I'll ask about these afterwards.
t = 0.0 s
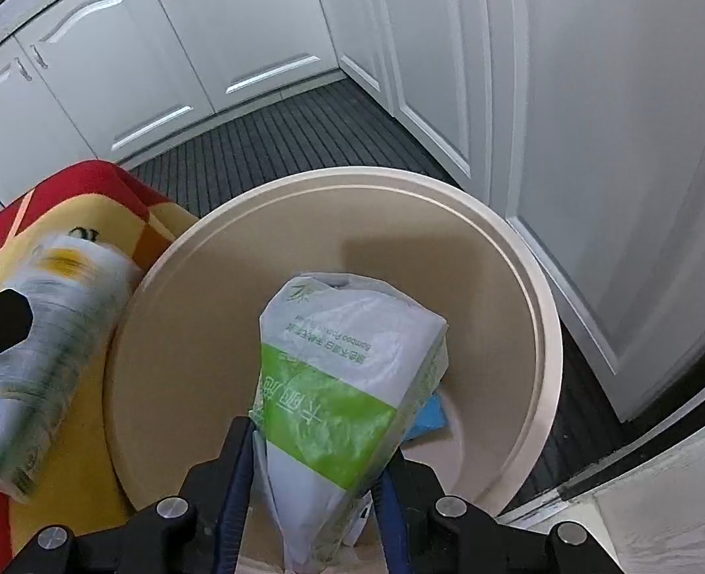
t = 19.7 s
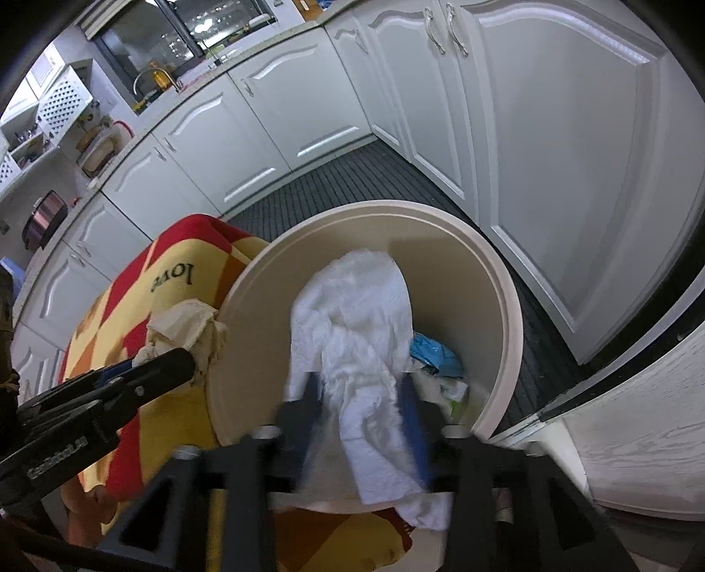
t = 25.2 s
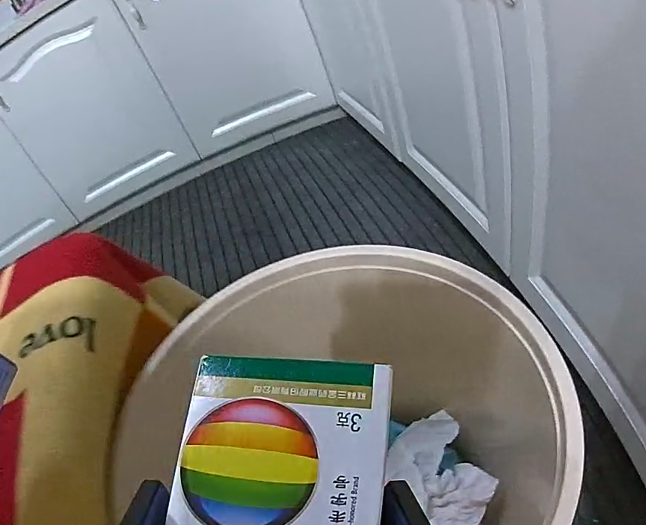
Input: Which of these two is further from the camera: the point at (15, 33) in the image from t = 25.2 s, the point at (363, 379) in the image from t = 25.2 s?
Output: Of the point at (15, 33) in the image from t = 25.2 s and the point at (363, 379) in the image from t = 25.2 s, the more remote from the camera is the point at (15, 33) in the image from t = 25.2 s.
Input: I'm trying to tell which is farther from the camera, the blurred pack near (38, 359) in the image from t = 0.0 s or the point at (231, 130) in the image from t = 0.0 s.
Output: Between the blurred pack near (38, 359) in the image from t = 0.0 s and the point at (231, 130) in the image from t = 0.0 s, the one lying at greater depth is the point at (231, 130) in the image from t = 0.0 s.
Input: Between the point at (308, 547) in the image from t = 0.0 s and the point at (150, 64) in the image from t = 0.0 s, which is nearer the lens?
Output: Out of the point at (150, 64) in the image from t = 0.0 s and the point at (308, 547) in the image from t = 0.0 s, closest to the camera is the point at (308, 547) in the image from t = 0.0 s.
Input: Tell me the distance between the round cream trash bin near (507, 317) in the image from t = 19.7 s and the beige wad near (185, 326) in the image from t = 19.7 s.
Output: Straight-line distance, the round cream trash bin near (507, 317) in the image from t = 19.7 s to the beige wad near (185, 326) in the image from t = 19.7 s: 0.205 m.
